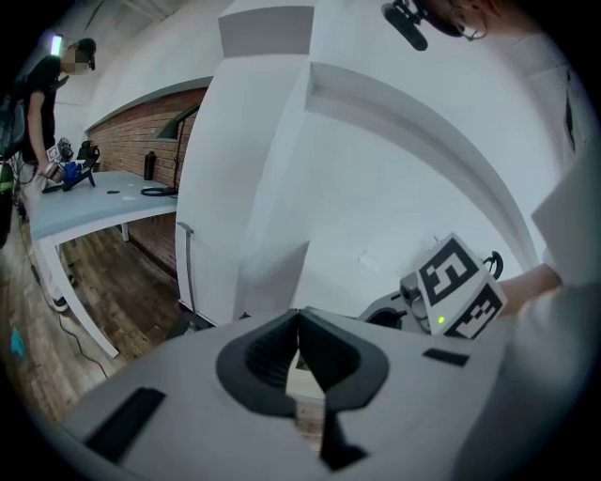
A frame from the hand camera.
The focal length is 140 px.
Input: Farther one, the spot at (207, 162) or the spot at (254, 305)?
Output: the spot at (254, 305)
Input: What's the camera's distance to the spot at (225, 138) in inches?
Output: 16.6 inches
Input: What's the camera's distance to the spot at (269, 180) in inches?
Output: 20.2 inches
